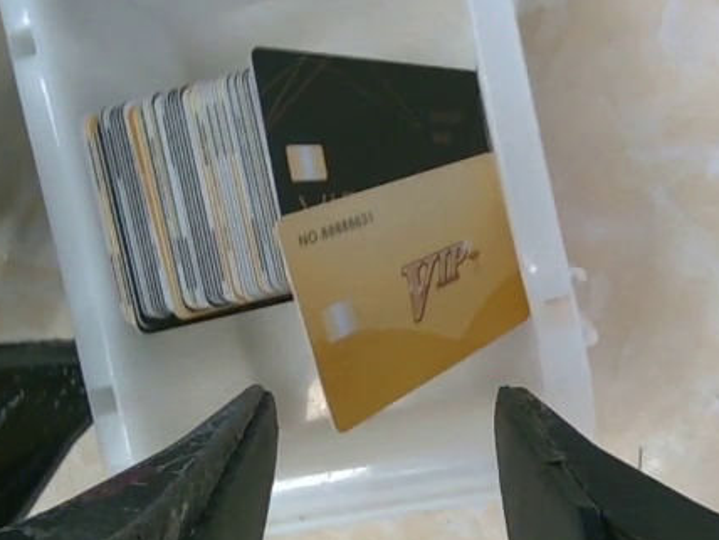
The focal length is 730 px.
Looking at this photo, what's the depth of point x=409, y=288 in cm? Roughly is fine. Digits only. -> 19
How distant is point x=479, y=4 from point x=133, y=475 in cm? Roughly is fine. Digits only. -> 12
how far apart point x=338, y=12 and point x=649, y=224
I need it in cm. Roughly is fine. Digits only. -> 12
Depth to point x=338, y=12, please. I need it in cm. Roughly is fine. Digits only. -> 24
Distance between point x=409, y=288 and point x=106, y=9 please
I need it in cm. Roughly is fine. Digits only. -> 12
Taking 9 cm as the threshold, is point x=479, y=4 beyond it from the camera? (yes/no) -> Yes
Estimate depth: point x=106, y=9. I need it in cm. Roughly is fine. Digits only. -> 21
